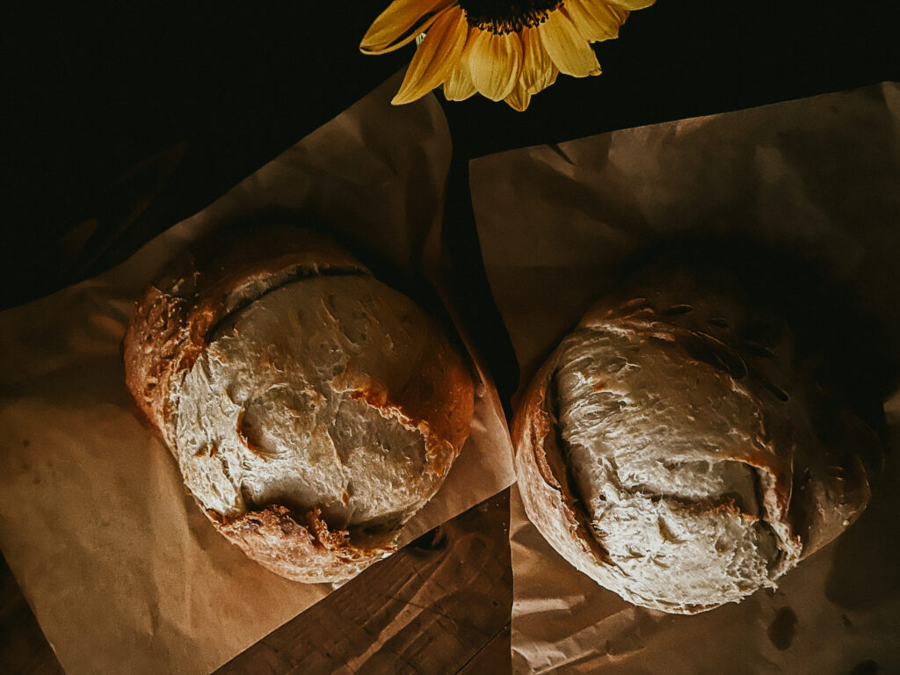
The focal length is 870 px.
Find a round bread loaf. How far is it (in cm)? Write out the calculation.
Position in the image: (685, 446)
Opposite edges: (534, 378), (853, 518)
Apparent size = √((853 − 534)² + (518 − 378)²) = 348 px
Physical size ≈ 19.8 cm
Distance = focal length × physical size ÷ apparent size = 870 × 19.8 ÷ 348 = 49.5 cm
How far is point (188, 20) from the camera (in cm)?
55.9
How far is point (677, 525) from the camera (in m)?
0.484
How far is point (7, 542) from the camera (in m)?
0.557
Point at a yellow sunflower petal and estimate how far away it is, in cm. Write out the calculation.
Position in the image: (434, 57)
Opposite edges: (400, 105), (461, 10)
Apparent size = √((461 − 400)² + (105 − 10)²) = 113 px
Physical size ≈ 5.9 cm
Distance = focal length × physical size ÷ apparent size = 870 × 5.9 ÷ 113 = 45.4 cm
